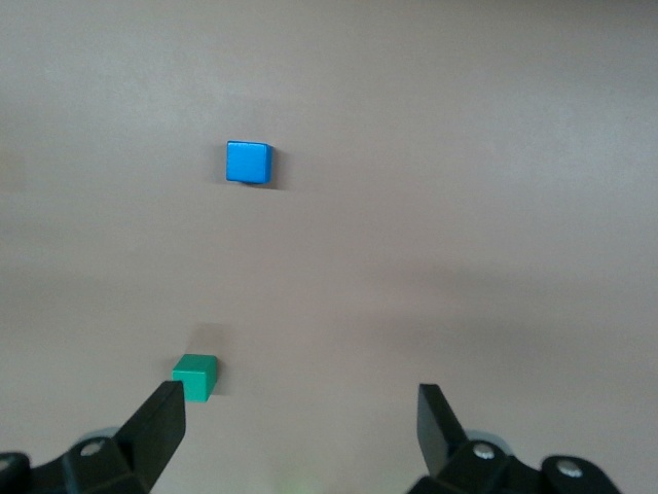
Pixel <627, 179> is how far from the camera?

Looks like 554 mm.

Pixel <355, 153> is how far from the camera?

Looks like 544 mm.

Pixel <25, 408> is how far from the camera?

Looks like 622 mm.

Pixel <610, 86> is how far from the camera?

Looks like 528 mm.

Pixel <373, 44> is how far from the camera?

Looks like 515 mm.

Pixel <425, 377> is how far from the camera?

Looks like 617 mm.

